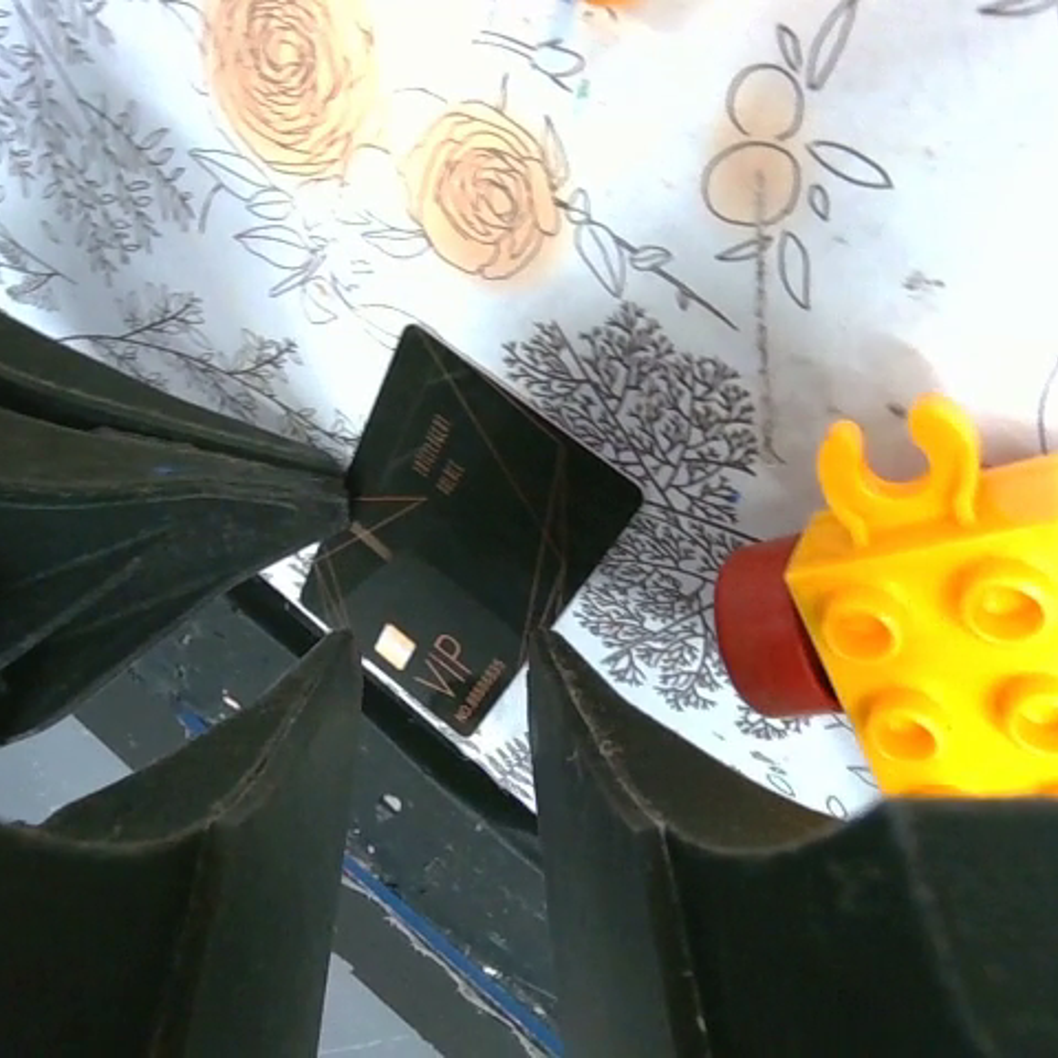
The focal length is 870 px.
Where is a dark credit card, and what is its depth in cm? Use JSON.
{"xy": [486, 516], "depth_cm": 17.0}
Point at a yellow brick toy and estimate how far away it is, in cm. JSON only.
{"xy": [942, 589], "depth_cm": 10.1}
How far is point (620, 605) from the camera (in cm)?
16.4
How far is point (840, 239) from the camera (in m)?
0.12
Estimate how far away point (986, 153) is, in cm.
10.3
